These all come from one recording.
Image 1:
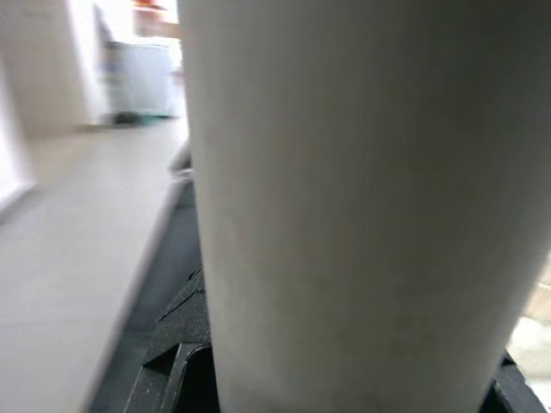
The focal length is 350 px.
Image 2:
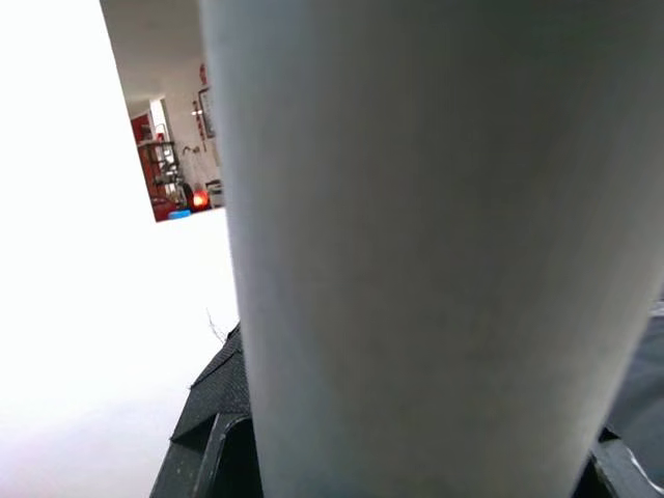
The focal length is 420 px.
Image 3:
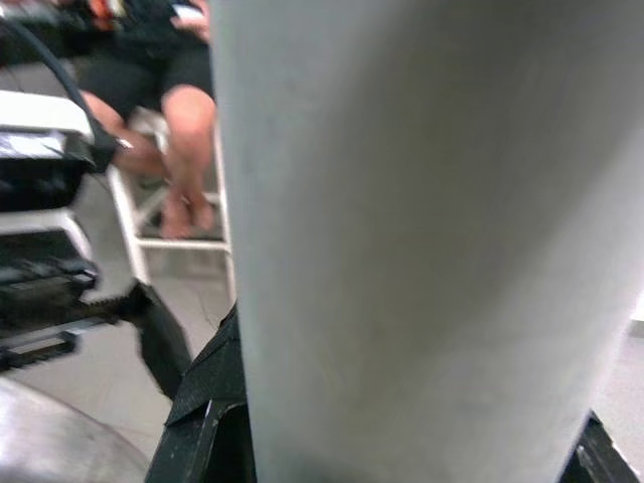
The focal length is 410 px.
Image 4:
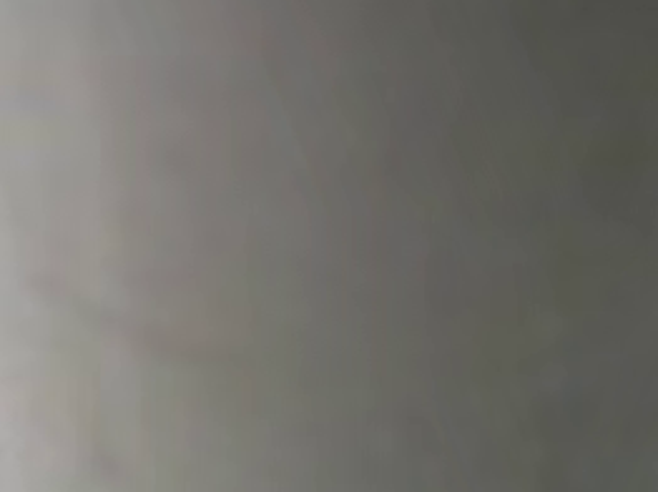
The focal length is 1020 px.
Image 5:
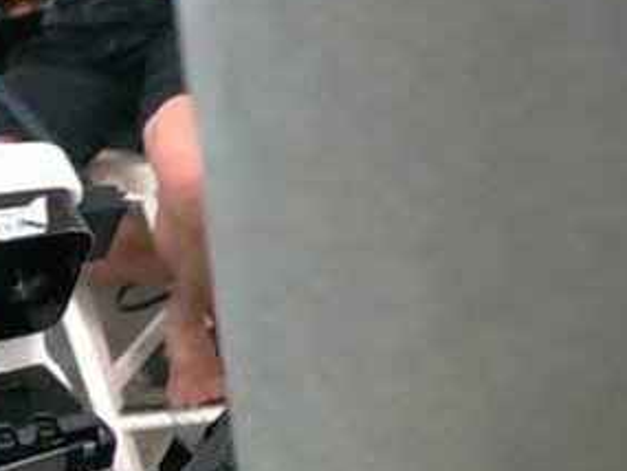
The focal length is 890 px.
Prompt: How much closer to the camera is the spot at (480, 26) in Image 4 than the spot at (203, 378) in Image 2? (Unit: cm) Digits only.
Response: 4.0

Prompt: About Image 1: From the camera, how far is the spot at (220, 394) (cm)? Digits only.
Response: 6.2

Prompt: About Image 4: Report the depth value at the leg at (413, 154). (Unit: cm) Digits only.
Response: 4.1

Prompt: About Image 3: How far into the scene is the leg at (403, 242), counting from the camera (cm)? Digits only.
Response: 4.5

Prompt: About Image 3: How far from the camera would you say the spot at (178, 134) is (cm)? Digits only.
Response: 94.5

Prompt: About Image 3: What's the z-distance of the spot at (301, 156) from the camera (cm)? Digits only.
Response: 4.5

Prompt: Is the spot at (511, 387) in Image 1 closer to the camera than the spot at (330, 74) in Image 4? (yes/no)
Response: no

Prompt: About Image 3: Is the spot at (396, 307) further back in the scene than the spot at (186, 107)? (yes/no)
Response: no

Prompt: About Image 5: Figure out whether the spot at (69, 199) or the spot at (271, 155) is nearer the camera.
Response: spot at (271, 155)

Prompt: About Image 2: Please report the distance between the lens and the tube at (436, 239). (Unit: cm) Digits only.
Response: 4.6

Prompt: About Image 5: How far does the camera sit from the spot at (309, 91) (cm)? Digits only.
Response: 4.8

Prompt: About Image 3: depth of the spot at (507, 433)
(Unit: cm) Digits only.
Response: 5.4

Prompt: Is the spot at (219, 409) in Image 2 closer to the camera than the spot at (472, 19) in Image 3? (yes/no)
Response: no

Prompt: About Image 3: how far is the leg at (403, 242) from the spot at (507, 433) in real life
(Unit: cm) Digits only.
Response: 3.1

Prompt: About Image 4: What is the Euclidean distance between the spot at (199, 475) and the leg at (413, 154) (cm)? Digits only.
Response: 2.1

